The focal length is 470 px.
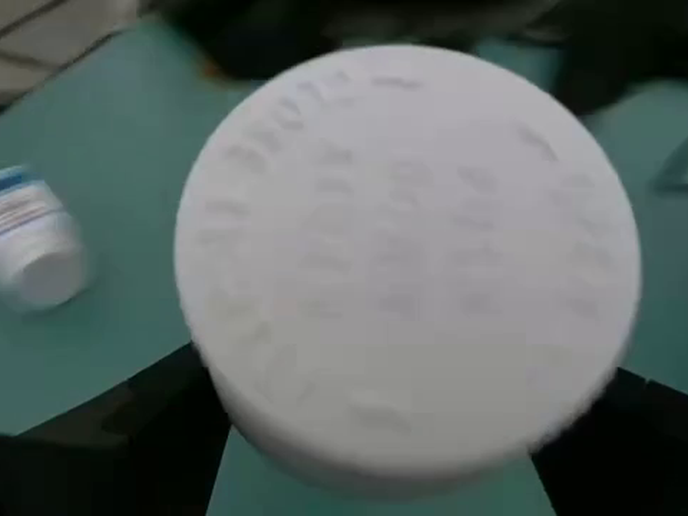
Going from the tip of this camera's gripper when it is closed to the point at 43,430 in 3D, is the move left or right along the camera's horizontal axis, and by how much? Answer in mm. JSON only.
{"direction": "left", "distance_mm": 44}

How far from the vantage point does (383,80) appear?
0.211 ft

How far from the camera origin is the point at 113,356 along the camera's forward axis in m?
0.241

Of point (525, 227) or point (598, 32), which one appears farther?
point (598, 32)

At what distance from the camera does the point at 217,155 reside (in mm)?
61

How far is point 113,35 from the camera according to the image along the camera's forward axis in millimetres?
473

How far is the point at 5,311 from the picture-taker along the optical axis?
250mm

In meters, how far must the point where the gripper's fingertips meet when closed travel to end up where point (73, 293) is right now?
0.215

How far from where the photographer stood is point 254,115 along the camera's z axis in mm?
63

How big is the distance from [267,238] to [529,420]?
3.7 centimetres

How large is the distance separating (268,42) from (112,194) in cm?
22.8

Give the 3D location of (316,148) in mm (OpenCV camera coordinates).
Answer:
(-4, -14, 61)

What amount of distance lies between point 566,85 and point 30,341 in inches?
10.72

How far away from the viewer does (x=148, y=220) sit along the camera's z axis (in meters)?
0.308

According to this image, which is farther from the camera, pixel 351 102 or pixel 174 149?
pixel 174 149

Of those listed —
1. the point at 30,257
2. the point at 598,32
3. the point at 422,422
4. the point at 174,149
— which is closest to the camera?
the point at 422,422

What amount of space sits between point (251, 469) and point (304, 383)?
0.185 metres

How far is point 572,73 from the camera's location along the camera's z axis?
0.126 metres

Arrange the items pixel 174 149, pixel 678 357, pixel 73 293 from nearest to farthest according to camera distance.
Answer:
1. pixel 73 293
2. pixel 678 357
3. pixel 174 149

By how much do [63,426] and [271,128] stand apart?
48 mm

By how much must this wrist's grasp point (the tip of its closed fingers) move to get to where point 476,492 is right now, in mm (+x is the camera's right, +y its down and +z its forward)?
(56, 90, 108)

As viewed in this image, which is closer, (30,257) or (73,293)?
(30,257)

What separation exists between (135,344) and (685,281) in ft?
1.159

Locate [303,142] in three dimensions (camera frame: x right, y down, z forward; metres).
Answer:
(-0.006, -0.015, 0.062)

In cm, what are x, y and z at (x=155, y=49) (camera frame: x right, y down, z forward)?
(-19.2, -21.2, 46.1)

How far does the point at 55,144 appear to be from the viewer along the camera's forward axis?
349 millimetres

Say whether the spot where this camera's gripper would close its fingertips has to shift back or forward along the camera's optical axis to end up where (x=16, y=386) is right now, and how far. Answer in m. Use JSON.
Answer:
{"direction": "forward", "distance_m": 0.115}
